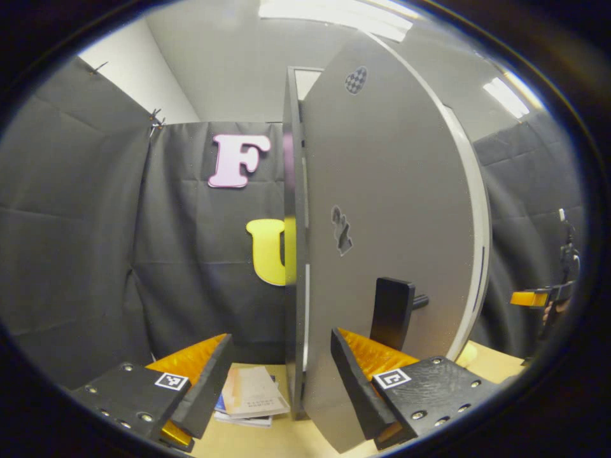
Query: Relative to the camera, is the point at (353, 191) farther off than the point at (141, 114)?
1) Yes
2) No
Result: 2)
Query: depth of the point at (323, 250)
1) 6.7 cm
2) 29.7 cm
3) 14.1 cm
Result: 2)
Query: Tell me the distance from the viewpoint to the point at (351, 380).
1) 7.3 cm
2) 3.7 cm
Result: 1)
